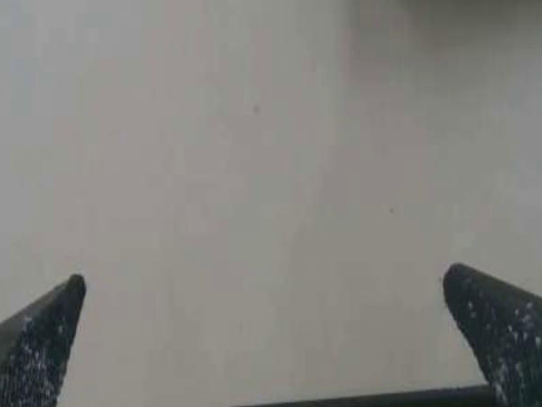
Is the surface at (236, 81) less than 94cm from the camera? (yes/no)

Yes.

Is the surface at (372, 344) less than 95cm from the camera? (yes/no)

Yes.

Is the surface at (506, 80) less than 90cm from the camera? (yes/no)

Yes.

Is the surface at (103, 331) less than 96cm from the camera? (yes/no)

Yes.

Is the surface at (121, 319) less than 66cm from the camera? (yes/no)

Yes.

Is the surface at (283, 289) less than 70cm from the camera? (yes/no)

Yes.

